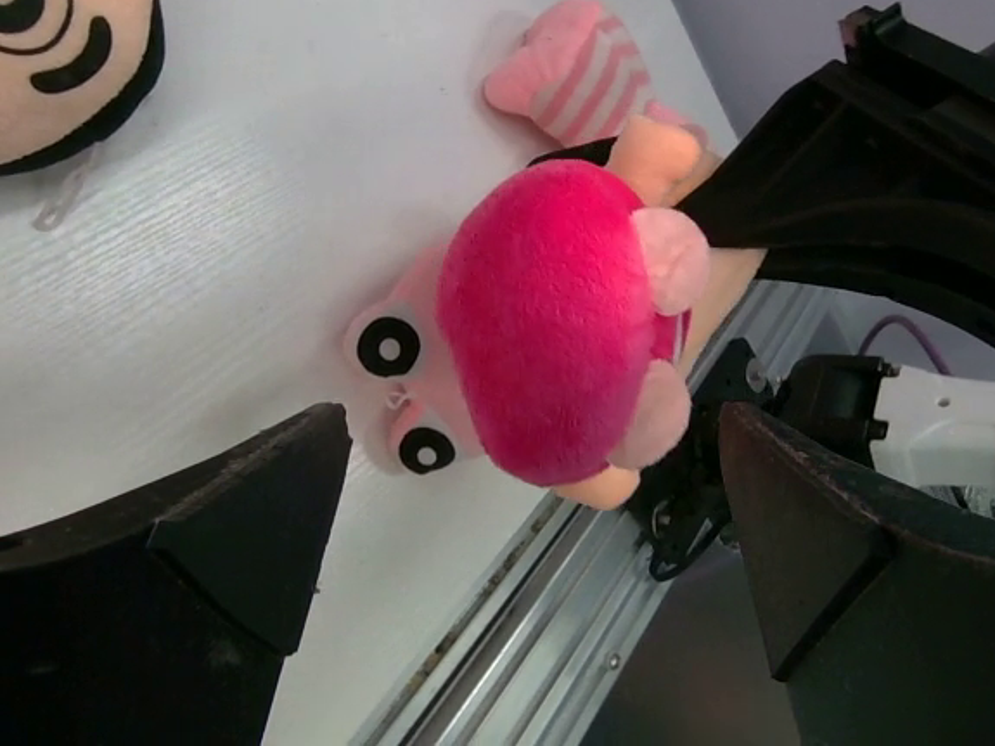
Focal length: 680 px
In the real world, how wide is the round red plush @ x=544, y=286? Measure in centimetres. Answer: 5.4 cm or so.
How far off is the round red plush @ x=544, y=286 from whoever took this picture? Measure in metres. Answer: I'd say 0.157 m.
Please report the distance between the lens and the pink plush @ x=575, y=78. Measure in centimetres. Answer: Close to 40.5 cm.
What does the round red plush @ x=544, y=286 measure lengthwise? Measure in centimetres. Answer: Looks like 8.2 cm.
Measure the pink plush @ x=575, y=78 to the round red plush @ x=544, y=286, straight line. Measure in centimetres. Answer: Estimated: 28.7 cm.
